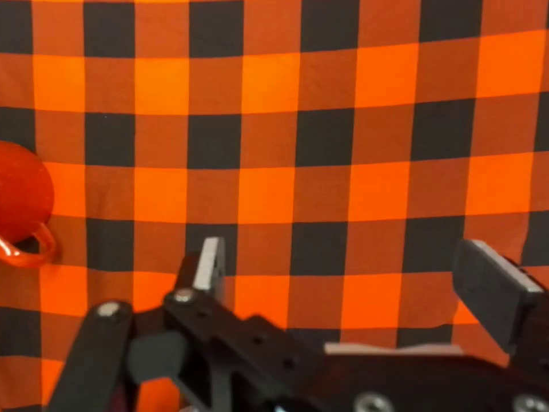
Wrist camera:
**Question:** is there a glossy red mug here
**Answer:** Yep.

**Question:** Depth-wise, pixel (173,300) or pixel (7,257): which comes first?
**Answer:** Pixel (173,300).

